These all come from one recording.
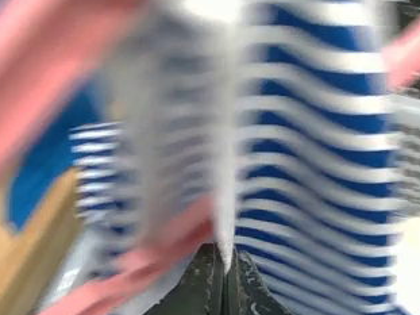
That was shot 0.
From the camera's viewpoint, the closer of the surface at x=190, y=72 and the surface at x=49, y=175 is the surface at x=190, y=72.
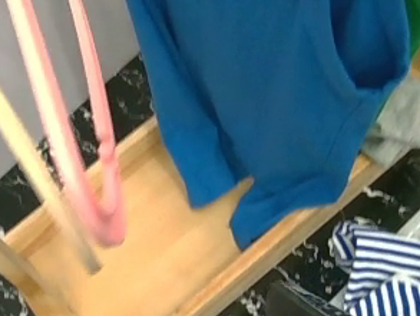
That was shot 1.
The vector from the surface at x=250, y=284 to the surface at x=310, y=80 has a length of 25.5 centimetres.
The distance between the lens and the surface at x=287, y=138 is 56.5 centimetres.
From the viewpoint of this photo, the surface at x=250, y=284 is 62.8 centimetres away.
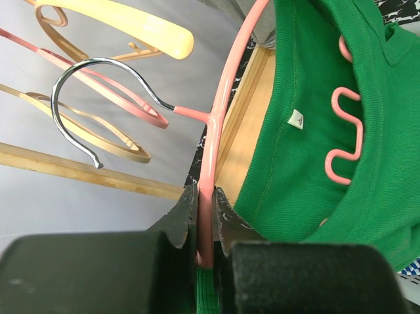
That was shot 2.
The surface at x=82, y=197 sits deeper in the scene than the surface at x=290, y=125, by 45.1 centimetres.
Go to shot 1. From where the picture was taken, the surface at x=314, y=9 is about 41.0 centimetres away.
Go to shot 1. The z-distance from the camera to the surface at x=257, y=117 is 58.3 centimetres.
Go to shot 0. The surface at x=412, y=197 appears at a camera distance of 41.9 centimetres.
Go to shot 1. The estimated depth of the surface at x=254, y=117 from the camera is 58.9 centimetres.
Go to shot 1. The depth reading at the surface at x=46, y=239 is 69.3 centimetres.
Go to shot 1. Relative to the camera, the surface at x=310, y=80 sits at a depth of 47.4 centimetres.
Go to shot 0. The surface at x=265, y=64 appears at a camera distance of 11.6 centimetres.
